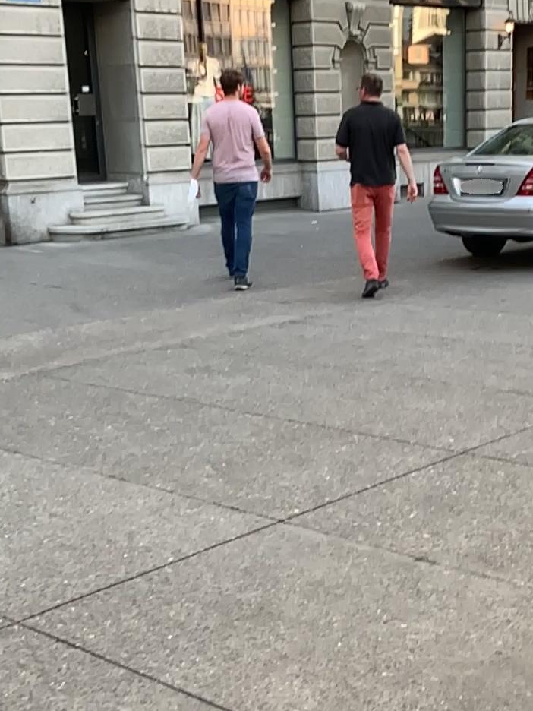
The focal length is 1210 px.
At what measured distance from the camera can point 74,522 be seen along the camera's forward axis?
179 inches

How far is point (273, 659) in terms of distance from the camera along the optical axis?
10.9 ft

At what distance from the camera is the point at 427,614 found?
3549mm

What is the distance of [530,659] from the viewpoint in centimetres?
319

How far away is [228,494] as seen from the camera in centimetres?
478
